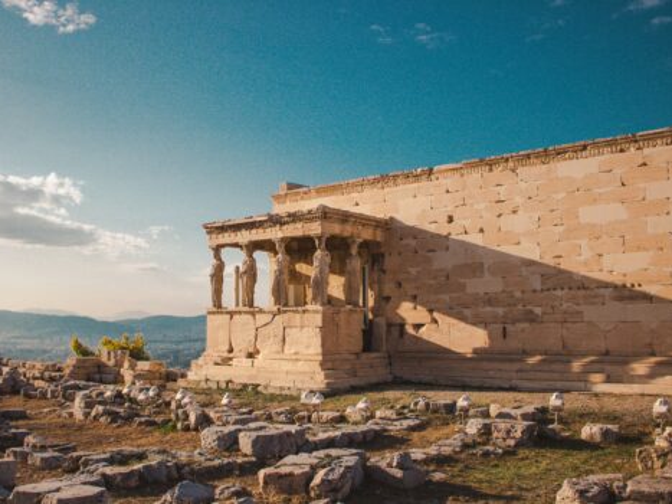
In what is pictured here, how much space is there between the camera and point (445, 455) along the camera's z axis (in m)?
8.93

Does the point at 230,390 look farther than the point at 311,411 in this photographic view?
Yes

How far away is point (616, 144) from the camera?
1567 cm

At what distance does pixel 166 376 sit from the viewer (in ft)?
69.3

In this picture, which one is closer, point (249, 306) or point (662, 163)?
point (662, 163)

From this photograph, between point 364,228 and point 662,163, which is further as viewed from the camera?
point 364,228

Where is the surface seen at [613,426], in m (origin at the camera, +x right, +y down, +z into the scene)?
(3.80, 2.40, 10.04)

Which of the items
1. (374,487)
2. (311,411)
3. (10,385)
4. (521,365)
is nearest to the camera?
(374,487)

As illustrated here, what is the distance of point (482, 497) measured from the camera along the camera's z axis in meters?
7.30

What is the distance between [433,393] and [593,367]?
3.35m

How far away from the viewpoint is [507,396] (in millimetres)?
14157

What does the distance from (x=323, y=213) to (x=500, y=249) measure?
14.0 ft

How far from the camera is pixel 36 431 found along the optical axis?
1261 centimetres

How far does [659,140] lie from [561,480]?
9.61 metres

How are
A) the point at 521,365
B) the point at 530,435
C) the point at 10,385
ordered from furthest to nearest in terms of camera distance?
the point at 10,385
the point at 521,365
the point at 530,435

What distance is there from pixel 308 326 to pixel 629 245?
23.8ft

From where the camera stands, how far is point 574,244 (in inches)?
632

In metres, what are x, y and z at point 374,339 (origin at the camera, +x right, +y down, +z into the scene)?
(1.01, 2.28, 18.89)

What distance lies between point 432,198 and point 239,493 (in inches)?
489

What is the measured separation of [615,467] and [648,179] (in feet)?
27.5

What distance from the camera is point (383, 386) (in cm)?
1710

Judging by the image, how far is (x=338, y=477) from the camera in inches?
286

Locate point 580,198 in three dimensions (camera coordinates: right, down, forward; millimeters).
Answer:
(5360, -1184, 16043)
